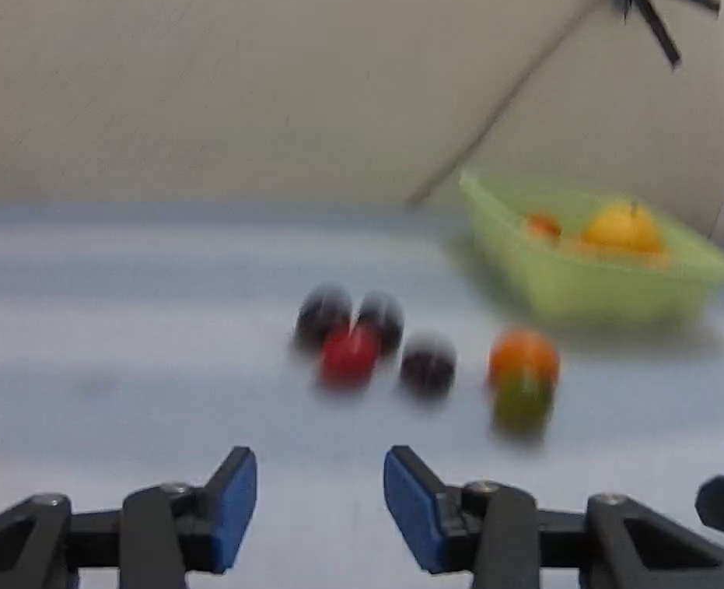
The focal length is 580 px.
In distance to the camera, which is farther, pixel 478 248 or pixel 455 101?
pixel 455 101

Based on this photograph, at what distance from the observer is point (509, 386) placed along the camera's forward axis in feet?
0.810

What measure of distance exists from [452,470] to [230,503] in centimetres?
13.5

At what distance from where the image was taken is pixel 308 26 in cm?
42.3

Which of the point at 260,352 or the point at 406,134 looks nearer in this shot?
the point at 260,352

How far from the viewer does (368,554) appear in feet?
0.604

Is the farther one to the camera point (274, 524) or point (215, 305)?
point (215, 305)

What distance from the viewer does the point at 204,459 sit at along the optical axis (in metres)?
0.211

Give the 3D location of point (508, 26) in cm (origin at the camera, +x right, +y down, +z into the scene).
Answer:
(13.1, -23.6, 46.2)

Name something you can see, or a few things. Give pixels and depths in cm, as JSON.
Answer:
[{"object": "red fruit", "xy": [351, 354], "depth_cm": 25.8}, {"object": "light green basket", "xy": [611, 297], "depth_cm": 33.3}, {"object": "orange fruit", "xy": [523, 356], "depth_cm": 26.3}, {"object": "big yellow fruit", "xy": [622, 229], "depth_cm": 38.2}]

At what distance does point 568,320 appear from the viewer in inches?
13.63

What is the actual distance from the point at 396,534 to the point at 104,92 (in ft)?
1.268

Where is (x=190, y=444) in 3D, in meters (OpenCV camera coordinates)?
(-0.067, 0.059, 0.216)

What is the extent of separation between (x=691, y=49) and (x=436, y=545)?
0.622m

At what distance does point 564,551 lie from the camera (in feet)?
0.296

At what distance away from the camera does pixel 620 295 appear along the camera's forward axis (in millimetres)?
332

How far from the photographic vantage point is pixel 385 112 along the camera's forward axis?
1.564 ft

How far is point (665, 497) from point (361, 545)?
14.2cm
